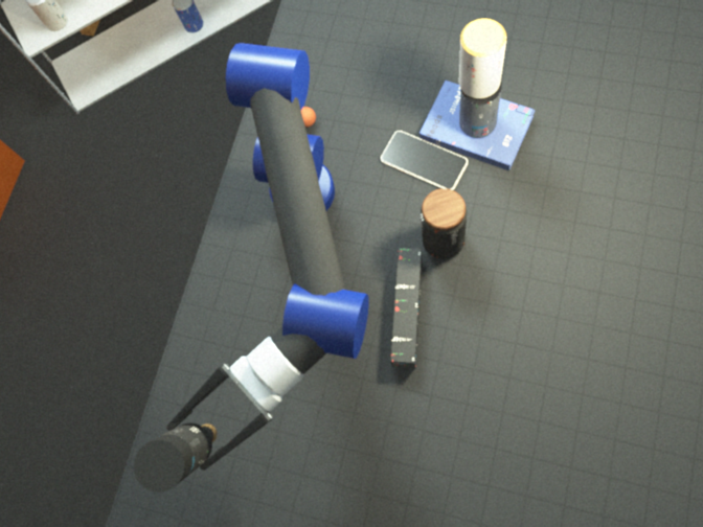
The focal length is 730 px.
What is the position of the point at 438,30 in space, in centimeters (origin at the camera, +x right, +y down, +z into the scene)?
(16.7, -44.6, 140.1)

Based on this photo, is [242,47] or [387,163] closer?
[242,47]

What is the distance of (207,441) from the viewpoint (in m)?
0.96

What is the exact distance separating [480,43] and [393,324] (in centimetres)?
45.1

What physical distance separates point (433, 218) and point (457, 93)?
31.8 centimetres

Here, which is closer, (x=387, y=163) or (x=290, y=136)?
(x=290, y=136)

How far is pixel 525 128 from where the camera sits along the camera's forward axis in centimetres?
128.8

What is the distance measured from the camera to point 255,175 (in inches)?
46.45

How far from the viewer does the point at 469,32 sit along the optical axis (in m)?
1.08

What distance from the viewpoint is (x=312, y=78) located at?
1.40 m

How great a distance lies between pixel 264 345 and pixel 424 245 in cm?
40.4

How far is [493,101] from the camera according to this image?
1.19 meters

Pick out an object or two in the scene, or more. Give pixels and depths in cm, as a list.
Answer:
- book (477, 149): 128.5 cm
- phone (424, 160): 130.7 cm
- bottle (174, 456): 84.5 cm
- jar (444, 223): 112.0 cm

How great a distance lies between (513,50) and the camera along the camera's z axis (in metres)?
1.37

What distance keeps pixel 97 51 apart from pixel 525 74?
160.4 centimetres

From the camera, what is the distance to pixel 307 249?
0.95 meters

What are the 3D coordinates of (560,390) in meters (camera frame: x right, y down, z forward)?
(0.330, 0.201, 1.159)

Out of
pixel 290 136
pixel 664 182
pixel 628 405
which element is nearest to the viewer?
pixel 290 136
